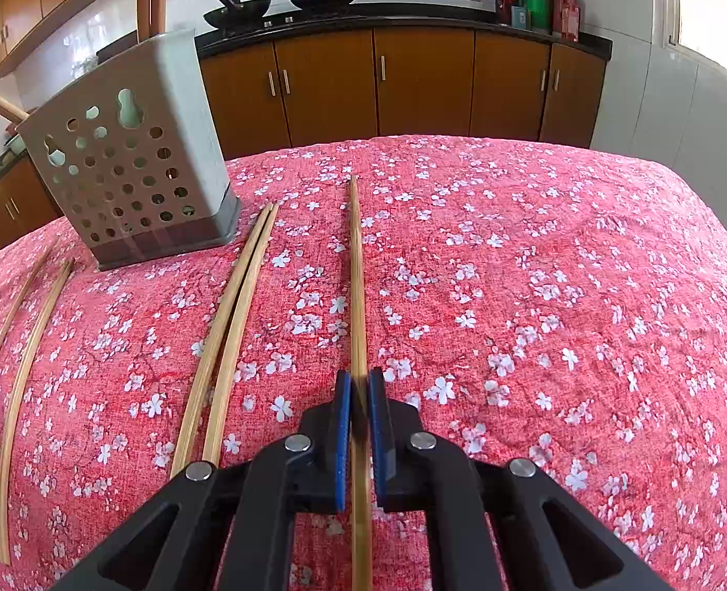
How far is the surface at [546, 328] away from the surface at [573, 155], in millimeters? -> 277 millimeters
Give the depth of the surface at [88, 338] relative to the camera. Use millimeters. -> 149 millimeters
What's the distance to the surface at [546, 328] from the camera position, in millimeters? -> 139 millimeters
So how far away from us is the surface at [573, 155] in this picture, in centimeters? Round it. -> 29 centimeters
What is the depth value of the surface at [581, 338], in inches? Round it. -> 5 inches
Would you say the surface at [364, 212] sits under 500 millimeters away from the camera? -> yes
